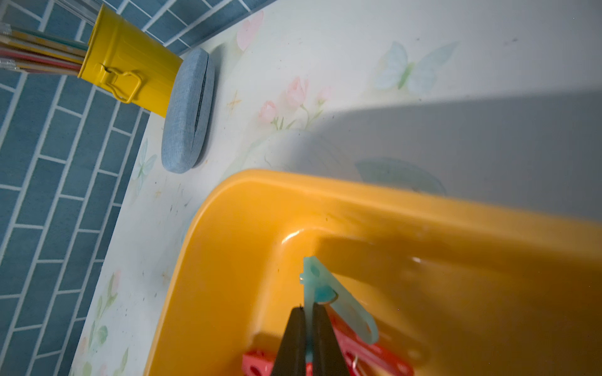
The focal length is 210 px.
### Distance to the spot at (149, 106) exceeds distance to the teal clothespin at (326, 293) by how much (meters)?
0.209

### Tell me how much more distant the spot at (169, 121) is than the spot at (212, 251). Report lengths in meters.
0.139

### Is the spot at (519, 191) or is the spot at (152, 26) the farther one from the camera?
spot at (152, 26)

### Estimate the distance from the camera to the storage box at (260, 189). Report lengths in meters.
0.105

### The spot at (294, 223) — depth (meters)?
0.147

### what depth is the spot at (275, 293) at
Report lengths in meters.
0.152

